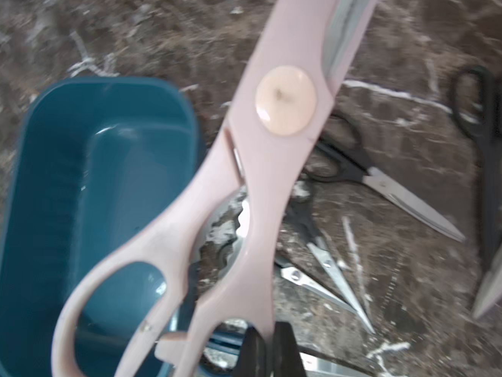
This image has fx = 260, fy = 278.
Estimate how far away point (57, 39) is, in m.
0.310
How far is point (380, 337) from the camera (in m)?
0.230
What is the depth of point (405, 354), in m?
0.226
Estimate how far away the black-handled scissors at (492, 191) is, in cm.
21.9
